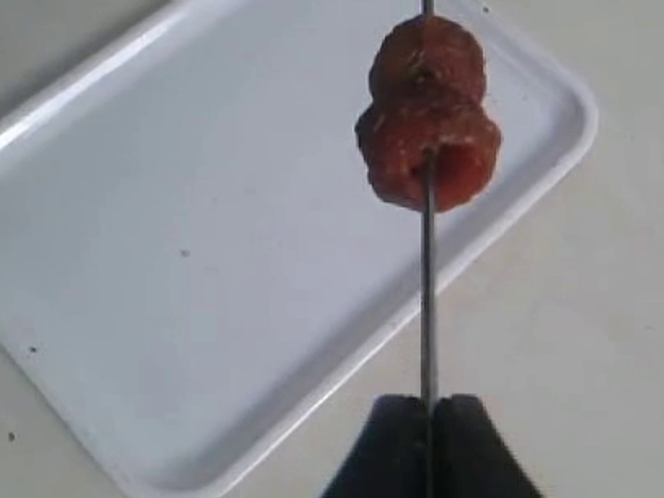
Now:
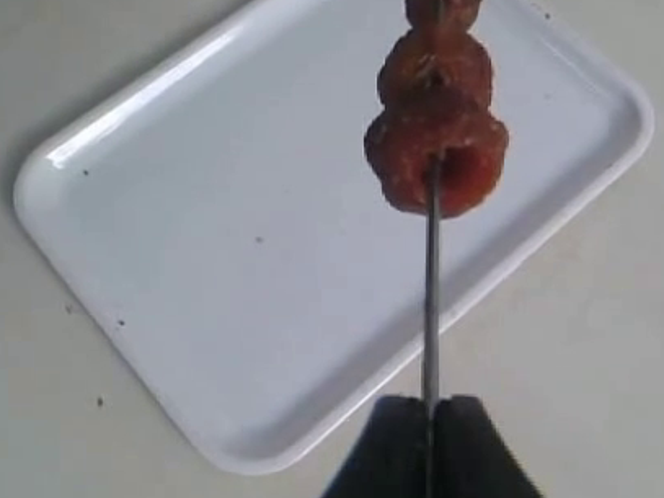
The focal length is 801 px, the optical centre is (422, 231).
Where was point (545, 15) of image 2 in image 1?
[484, 8]
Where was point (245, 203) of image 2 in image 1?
[169, 214]
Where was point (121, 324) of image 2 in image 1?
[33, 351]
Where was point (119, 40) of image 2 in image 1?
[31, 43]
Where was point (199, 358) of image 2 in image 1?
[121, 384]
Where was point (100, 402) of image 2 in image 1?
[11, 438]
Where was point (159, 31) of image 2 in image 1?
[73, 33]
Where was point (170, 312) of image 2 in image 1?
[88, 335]
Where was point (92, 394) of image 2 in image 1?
[2, 429]
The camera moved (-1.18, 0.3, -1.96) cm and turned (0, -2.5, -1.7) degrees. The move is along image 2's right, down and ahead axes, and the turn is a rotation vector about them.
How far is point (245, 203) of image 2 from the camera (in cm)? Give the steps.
In image 1: (169, 214)
Lens distortion: small
With the camera's turn undone = (169, 214) rotated by (0, 2.5, 1.7) degrees = (208, 207)
Disparity in x = 208 - 245 = -37 px
Pixels from centre = 208 - 422 = -214 px
Depth = (focal length * move right - pixels from centre * move ahead) / disparity = (801 * (-1.18) - (-214) * (-1.96)) / (-37) = (-945.18 - 419.44) / (-37) = -1364.62 / (-37) = 36.9 cm
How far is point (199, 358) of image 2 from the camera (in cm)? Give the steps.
In image 1: (121, 384)
Lens distortion: small
With the camera's turn undone = (121, 384) rotated by (0, 2.5, 1.7) degrees = (156, 373)
Disparity in x = 156 - 199 = -43 px
Pixels from centre = 156 - 422 = -266 px
Depth = (focal length * move right - pixels from centre * move ahead) / disparity = (801 * (-1.18) - (-266) * (-1.96)) / (-43) = (-945.18 - 521.36) / (-43) = -1466.54 / (-43) = 34.1 cm
